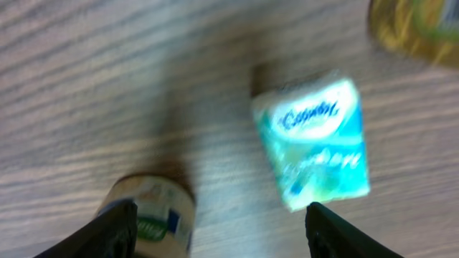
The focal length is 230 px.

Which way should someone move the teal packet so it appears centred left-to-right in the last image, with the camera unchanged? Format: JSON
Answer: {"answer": "left"}
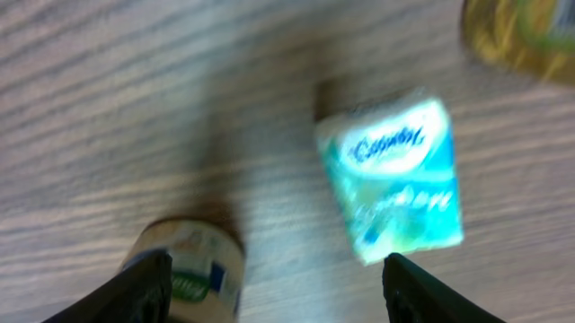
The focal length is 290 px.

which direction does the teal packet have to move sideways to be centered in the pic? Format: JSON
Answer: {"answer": "left"}
